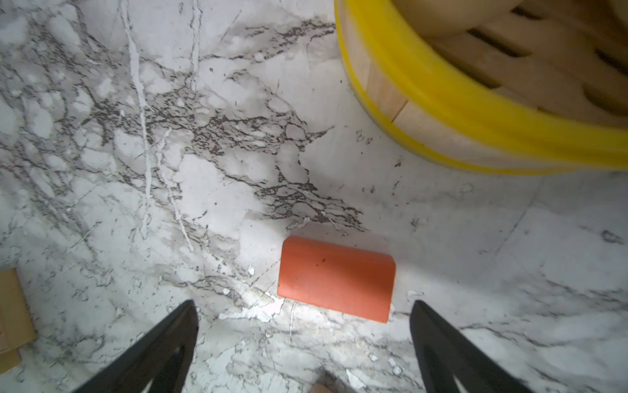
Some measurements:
To place the yellow basket at [461, 126] at the orange block at [341, 279], the robot would have to move it horizontally to the left in the image.
toward the orange block at [341, 279], the camera-relative depth direction for the yellow basket at [461, 126]: farther
Toward the yellow basket at [461, 126], the orange block at [341, 279] must move in the image in this vertical direction: up.
